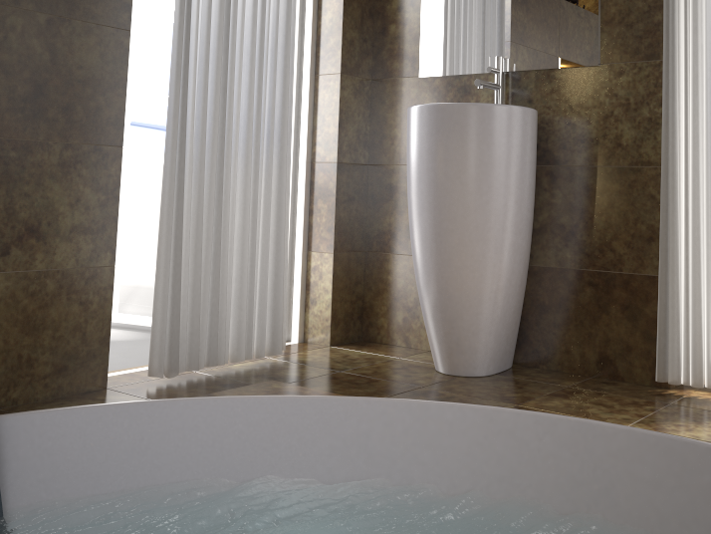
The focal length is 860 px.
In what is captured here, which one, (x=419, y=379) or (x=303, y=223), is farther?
(x=303, y=223)

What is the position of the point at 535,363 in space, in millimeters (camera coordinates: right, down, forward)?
(638, 333, 3137)

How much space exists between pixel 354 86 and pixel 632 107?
45.4 inches

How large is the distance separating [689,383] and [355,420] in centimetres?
148

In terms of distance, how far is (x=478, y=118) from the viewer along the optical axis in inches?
109

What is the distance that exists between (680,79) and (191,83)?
63.0 inches

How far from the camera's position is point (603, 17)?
113 inches

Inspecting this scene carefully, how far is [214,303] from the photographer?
2.91 m

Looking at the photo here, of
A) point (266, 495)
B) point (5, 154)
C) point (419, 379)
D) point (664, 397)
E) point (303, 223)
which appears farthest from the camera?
point (303, 223)

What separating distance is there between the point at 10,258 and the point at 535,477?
1.55 meters

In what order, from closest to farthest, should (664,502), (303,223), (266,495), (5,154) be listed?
(664,502), (266,495), (5,154), (303,223)

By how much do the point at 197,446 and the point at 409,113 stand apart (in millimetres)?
1613

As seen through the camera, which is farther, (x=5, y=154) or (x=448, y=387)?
(x=448, y=387)

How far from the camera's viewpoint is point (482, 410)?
1.66 metres

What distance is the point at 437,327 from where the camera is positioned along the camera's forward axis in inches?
116

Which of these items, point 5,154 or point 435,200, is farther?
point 435,200

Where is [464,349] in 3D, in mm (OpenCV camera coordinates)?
(361, 264, 2925)

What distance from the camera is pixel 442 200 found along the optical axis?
2.83 meters

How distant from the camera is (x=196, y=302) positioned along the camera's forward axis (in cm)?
284

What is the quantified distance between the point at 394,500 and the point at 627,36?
6.36 ft

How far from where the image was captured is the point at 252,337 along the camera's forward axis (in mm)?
3090

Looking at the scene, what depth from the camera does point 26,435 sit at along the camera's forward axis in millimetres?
1545

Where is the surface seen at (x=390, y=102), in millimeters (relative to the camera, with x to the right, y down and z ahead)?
(143, -671, 3480)
